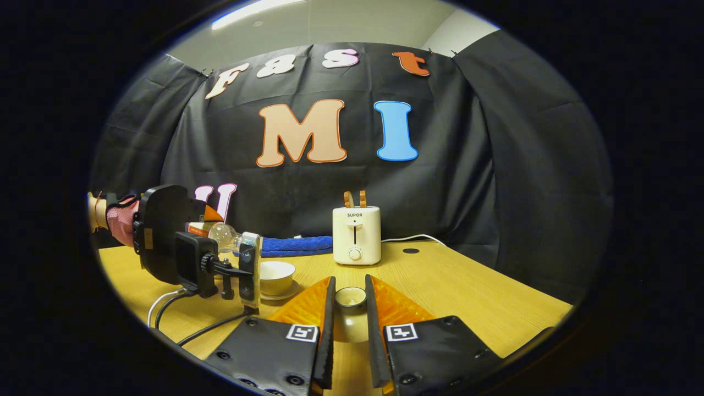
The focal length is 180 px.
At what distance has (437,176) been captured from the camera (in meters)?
0.651

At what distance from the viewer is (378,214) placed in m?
0.464

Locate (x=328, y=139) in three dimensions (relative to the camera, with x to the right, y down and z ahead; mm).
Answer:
(-104, -308, 708)

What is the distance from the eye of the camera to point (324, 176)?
0.730 metres

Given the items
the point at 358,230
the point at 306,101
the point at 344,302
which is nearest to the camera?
the point at 344,302

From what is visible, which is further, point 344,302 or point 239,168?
point 239,168

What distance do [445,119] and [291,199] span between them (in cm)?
82.3

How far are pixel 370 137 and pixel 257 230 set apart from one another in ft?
2.412

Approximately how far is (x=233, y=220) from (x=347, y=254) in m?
0.684

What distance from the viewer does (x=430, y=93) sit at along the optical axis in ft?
2.278

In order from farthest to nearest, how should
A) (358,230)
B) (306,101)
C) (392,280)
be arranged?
(306,101), (358,230), (392,280)

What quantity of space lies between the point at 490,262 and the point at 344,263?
1.992ft

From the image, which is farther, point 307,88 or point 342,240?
point 307,88

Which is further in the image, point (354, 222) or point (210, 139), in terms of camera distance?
point (210, 139)

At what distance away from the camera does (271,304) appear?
0.233 meters

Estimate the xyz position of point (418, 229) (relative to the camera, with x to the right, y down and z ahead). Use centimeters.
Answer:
(27.6, 12.8, 69.2)

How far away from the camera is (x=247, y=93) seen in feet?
2.312

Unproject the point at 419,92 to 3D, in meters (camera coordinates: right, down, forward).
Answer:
(0.344, -0.644, 0.696)

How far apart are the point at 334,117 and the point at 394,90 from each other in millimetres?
361

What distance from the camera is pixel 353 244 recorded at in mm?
453

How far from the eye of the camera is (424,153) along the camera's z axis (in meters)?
0.674

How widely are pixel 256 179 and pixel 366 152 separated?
51.9cm

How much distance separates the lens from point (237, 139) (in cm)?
71.5
